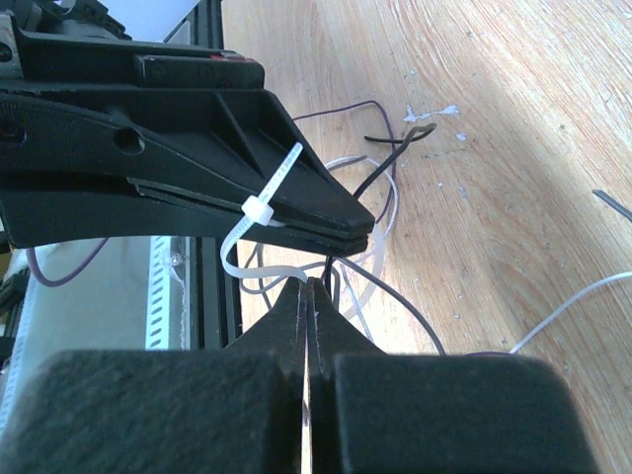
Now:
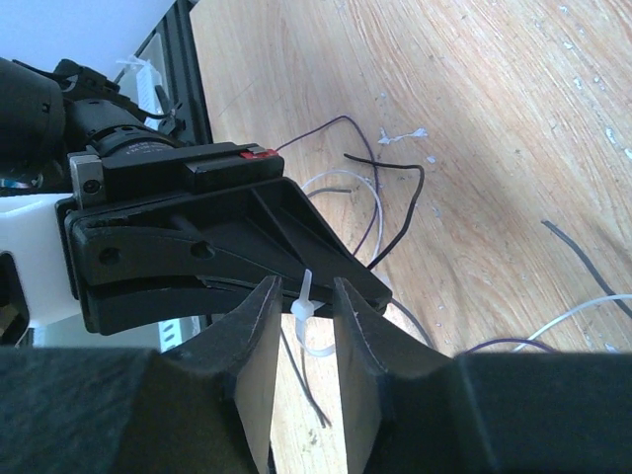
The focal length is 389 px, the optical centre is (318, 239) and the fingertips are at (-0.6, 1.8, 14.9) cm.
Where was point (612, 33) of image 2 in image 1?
out of view
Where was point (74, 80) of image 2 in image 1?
[72, 6]
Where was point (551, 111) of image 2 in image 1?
[605, 83]
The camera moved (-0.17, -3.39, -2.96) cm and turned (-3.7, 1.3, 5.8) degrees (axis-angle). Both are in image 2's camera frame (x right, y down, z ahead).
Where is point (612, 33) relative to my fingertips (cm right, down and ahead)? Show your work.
In image 1: out of view, so can't triangulate
Estimated depth ~ 22.0 cm
Right of the camera ~ 16.8 cm
Down from the camera ~ -11.8 cm
Offset = (right, down, depth) - fingertips = (16.8, -11.8, 22.0) - (-0.6, 1.8, 14.9) = (17.4, -13.6, 7.1) cm
If I closed now, would that point be between the fingertips? no
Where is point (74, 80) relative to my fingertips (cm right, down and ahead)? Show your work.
In image 1: (72, 6)
Lens distortion: small
Corrected for the turn = (72, 6) rotated by (3.7, -1.3, -5.8) degrees = (24, -5)
Disparity in y = -5 - 80 = -85 px
Pixels from centre = -5 - 239 = -244 px
Depth = (focal length * move down - pixels from centre * move ahead) / disparity = (389 * (-3.39) - (-244) * (-2.96)) / (-85) = (-1318.71 - 722.24) / (-85) = -2040.95 / (-85) = 24.0 cm
Right of the camera ~ -15.3 cm
Down from the camera ~ -10.0 cm
Offset = (right, down, depth) - fingertips = (-15.3, -10.0, 24.0) - (-0.6, 1.8, 14.9) = (-14.7, -11.8, 9.1) cm
If I closed now, would that point be between the fingertips? no
